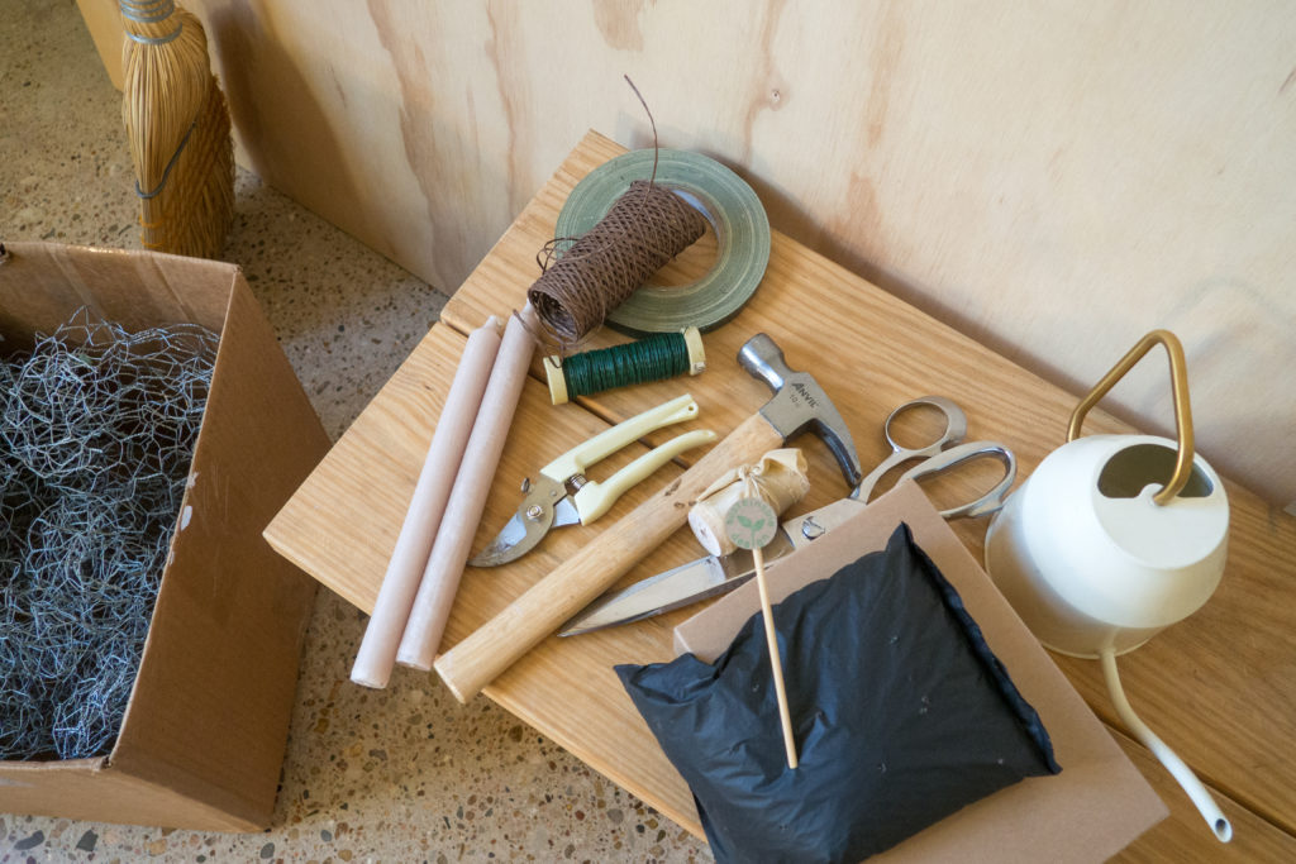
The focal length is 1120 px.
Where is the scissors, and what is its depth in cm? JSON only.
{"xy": [804, 525], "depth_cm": 70.9}
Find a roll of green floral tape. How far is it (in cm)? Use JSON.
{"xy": [723, 220], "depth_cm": 82.5}
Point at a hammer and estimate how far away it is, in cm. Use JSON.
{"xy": [649, 524], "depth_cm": 71.4}
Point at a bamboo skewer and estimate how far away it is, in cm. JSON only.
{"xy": [753, 536], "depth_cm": 64.7}
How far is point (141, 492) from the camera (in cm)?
103.1
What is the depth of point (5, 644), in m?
0.962
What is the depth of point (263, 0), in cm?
109.1
